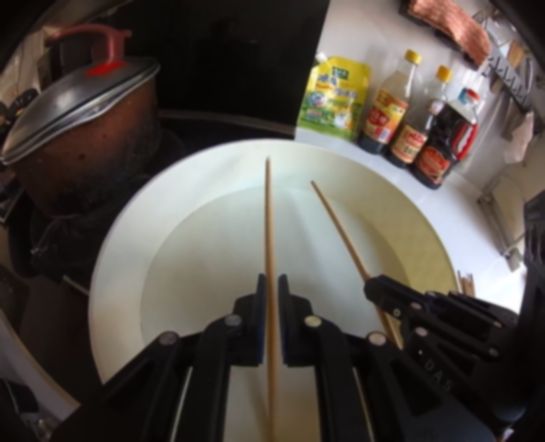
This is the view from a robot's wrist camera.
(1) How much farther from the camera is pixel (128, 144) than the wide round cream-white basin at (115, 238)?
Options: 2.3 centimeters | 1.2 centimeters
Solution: 2.3 centimeters
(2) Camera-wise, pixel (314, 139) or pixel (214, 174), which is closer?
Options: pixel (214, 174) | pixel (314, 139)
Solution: pixel (214, 174)
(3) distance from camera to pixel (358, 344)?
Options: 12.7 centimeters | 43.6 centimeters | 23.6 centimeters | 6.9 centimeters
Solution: 6.9 centimeters
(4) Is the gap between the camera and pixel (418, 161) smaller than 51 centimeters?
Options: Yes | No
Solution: Yes
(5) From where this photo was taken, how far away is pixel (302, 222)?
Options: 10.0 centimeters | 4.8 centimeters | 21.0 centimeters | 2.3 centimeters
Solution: 21.0 centimeters
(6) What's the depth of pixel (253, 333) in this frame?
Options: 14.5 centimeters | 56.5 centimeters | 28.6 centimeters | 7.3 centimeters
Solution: 7.3 centimeters
